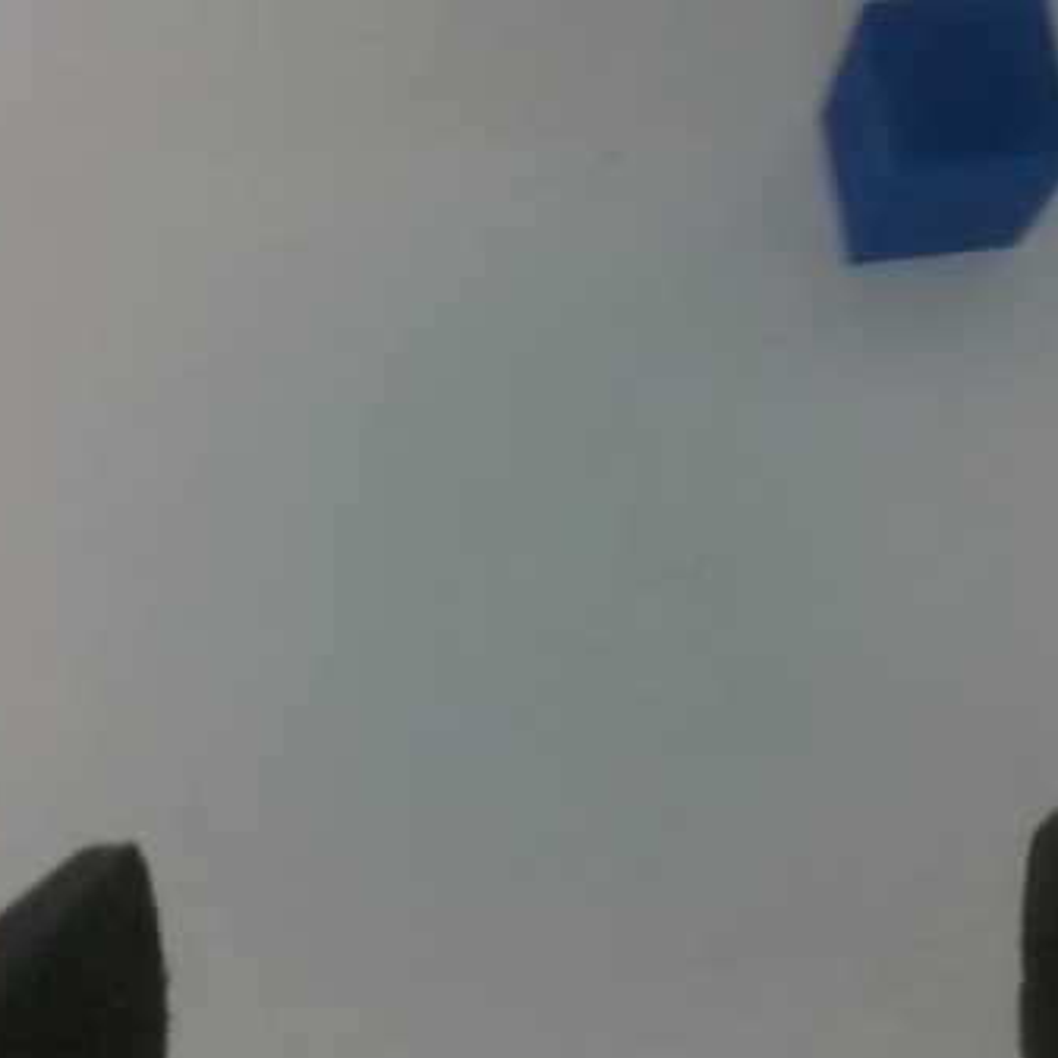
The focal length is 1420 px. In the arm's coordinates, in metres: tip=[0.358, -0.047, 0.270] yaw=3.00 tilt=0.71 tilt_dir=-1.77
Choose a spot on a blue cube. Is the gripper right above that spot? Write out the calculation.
Blue cube: pixel (955, 146)
Where the gripper would land: (552, 1009)
Gap right in the image ≈ 0.112 m
Gap up in the image ≈ 0.210 m
Image right, in the arm's axes = (cos(yaw), sin(yaw)) = (cos(3.00), sin(3.00)) = (-0.990, 0.141)
Image up, in the arm's axes = (-sin(yaw), cos(yaw)) = (-0.141, -0.990)
Move = gap right × image right + gap up × image up = 0.112 × (-0.990, 0.141) + 0.210 × (-0.141, -0.990) = (-0.140, -0.192) m
Target = tip + move = (0.358, -0.047) + (-0.140, -0.192) = (0.218, -0.239) m
Distance to move = √((-0.140)² + (-0.192)²) = 0.238 m
Lined up (within 0.02 m)? 0.238 ≥ 0.02, so no
